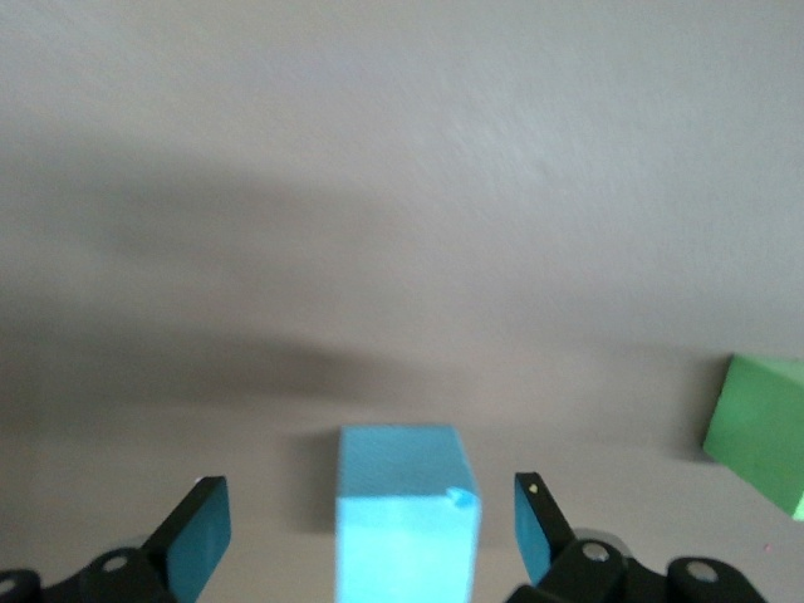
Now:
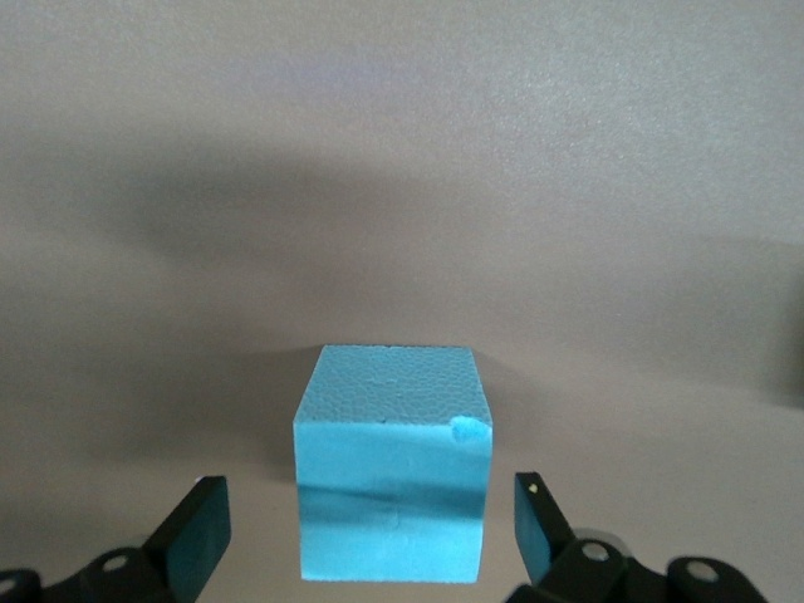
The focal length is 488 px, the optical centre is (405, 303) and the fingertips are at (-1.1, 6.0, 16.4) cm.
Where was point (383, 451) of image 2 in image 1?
[401, 516]
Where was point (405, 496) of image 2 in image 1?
[416, 550]
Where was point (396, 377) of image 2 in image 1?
[403, 455]
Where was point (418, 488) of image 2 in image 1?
[425, 543]
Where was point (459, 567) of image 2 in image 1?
[453, 597]
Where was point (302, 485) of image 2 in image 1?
[342, 544]
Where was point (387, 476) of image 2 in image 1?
[404, 536]
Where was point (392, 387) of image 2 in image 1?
[402, 464]
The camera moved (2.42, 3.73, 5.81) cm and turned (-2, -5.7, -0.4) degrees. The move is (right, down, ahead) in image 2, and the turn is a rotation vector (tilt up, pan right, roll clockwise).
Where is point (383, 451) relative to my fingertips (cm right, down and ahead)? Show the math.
Match in image 1: (401, 516)
Lens distortion: small
Without the rotation = (401, 516) rotated by (2, 5.7, 0.4) degrees = (448, 497)
Parallax in x = 448 - 383 = 65 px
Pixels from centre = 448 - 405 = 43 px
Depth = (focal length · move right - pixels from centre · move ahead) / parallax = (488 · 2.42 - 43 · 5.81) / 65 = (1180.96 - 249.83) / 65 = 931.13 / 65 = 14.3 cm
Right of the camera = (x - centre x) · depth / focal length = (383 - 405) · 14.3 / 488 = -0.6 cm
Down from the camera = (y - centre y) · depth / focal length = (451 - 303) · 14.3 / 488 = 4.3 cm
From the fingertips = (right, down, depth) - fingertips = (-0.6, 4.3, 14.3) - (-1.1, 6.0, 16.4) = (0.5, -1.7, -2.1) cm
Between the fingers? no
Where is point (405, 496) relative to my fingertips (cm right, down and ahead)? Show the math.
Match in image 1: (416, 550)
Lens distortion: small
Without the rotation = (416, 550) rotated by (2, 5.7, 0.4) degrees = (463, 531)
Parallax in x = 463 - 405 = 58 px
Pixels from centre = 463 - 405 = 58 px
Depth = (focal length · move right - pixels from centre · move ahead) / parallax = (488 · 2.42 - 58 · 5.81) / 58 = (1180.96 - 336.98) / 58 = 843.98 / 58 = 14.6 cm
Right of the camera = (x - centre x) · depth / focal length = (405 - 405) · 14.6 / 488 = 0.0 cm
Down from the camera = (y - centre y) · depth / focal length = (496 - 303) · 14.6 / 488 = 5.8 cm
From the fingertips = (right, down, depth) - fingertips = (0.0, 5.8, 14.6) - (-1.1, 6.0, 16.4) = (1.1, -0.2, -1.8) cm
Between the fingers? yes
